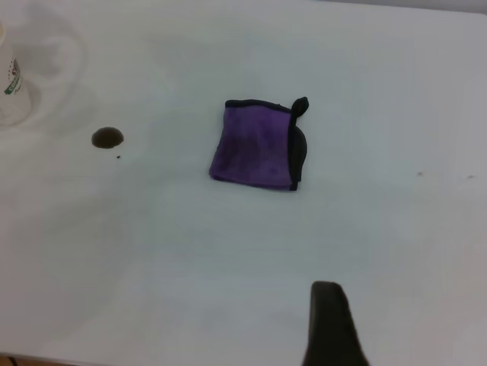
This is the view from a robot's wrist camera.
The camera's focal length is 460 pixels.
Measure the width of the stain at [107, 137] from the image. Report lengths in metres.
The stain at [107, 137] has a width of 0.040 metres.
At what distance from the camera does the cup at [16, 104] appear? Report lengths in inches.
From where the picture was taken, the cup at [16, 104] is about 23.5 inches away.
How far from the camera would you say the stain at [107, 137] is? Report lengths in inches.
The stain at [107, 137] is at a depth of 23.5 inches.
